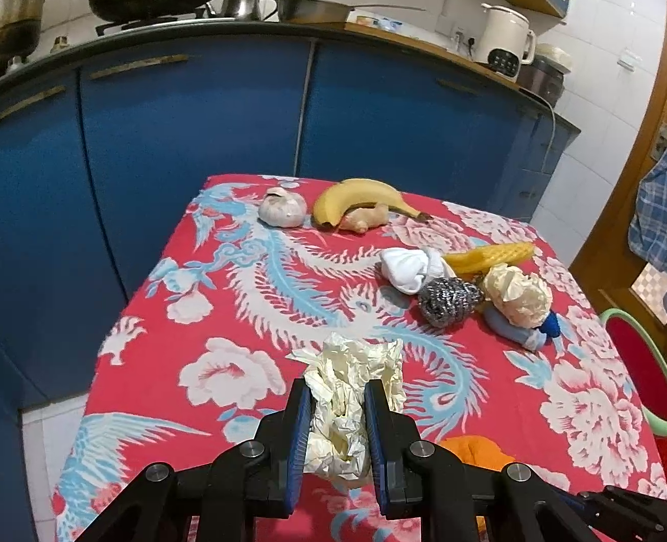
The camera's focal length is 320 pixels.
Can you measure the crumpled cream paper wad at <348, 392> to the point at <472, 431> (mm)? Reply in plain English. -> Straight-line distance, the crumpled cream paper wad at <348, 392> to the point at <472, 431>: 146 millimeters.
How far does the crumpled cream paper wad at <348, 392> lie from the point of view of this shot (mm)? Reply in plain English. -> Looking through the camera, the crumpled cream paper wad at <348, 392> is about 110 millimeters away.
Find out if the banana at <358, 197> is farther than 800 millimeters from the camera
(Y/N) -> N
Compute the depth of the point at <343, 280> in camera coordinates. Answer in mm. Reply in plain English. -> The point at <343, 280> has a depth from the camera of 301 millimeters.
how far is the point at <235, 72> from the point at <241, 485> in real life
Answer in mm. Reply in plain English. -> The direct distance between the point at <241, 485> and the point at <235, 72> works out to 533 millimeters.
